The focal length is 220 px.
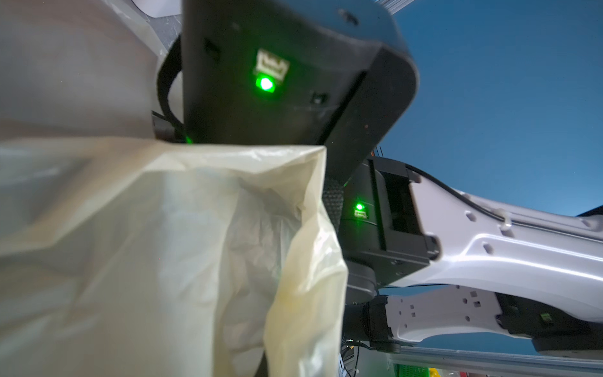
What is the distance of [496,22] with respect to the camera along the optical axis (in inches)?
23.61

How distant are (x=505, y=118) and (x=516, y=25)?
22.3 cm

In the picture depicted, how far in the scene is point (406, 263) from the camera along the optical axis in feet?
0.341

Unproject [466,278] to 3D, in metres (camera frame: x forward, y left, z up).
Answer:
(0.114, -0.083, -0.042)

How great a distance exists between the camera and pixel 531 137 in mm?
580

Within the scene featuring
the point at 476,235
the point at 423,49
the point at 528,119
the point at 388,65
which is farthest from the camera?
the point at 423,49

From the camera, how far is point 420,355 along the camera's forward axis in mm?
687

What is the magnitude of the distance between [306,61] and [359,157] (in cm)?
3.8

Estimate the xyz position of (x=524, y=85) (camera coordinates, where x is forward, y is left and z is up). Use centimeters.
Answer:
(58.0, -57.2, 24.9)

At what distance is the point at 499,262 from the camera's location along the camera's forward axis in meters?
0.118

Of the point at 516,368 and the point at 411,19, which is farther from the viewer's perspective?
the point at 411,19

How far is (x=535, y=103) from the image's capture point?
57.3cm

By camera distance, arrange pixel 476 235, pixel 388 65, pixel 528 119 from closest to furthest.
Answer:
pixel 388 65, pixel 476 235, pixel 528 119

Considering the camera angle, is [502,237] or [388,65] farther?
[502,237]

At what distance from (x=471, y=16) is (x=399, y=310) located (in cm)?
75.6

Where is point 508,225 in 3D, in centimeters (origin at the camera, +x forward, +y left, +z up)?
(13.2, -12.0, -2.0)

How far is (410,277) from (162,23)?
400mm

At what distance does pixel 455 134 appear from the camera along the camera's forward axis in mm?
649

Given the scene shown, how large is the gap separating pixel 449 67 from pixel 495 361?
2.504 feet

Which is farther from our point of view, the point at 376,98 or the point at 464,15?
the point at 464,15

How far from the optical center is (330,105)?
0.063 m

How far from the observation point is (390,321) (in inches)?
15.27

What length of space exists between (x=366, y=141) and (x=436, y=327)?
1.157 feet
